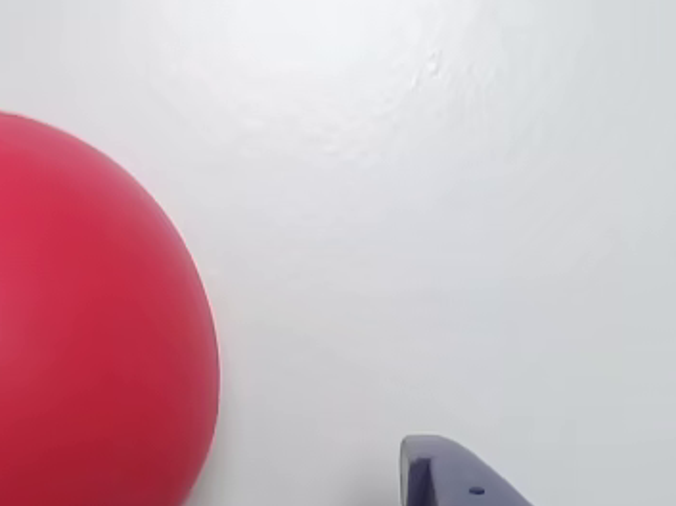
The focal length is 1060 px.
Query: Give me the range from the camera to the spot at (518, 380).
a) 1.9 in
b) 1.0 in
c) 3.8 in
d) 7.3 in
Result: d) 7.3 in
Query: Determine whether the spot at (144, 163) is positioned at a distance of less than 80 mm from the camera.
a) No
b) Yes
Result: a) No
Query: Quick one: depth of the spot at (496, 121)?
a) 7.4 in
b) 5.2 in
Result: a) 7.4 in
